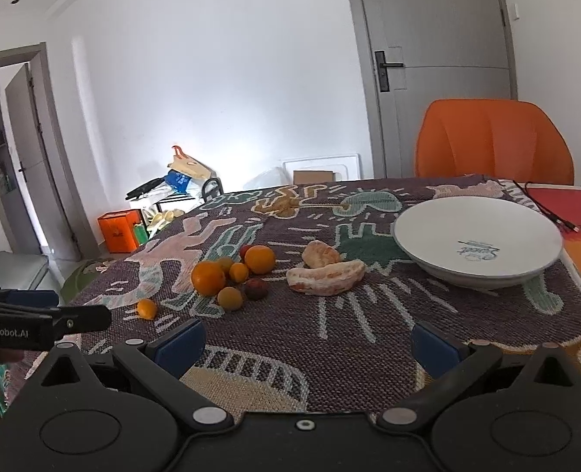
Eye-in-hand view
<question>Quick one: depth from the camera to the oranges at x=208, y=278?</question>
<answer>approximately 0.35 m</answer>
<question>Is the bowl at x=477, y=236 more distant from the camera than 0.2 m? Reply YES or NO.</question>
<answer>YES</answer>
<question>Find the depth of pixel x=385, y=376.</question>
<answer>approximately 0.22 m</answer>
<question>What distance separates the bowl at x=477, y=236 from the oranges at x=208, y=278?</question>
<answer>approximately 0.33 m</answer>
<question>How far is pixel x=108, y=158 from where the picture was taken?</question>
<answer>approximately 2.32 m</answer>
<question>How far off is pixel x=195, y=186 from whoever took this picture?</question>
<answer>approximately 1.93 m</answer>
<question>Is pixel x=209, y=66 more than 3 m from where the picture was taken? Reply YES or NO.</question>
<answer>NO</answer>
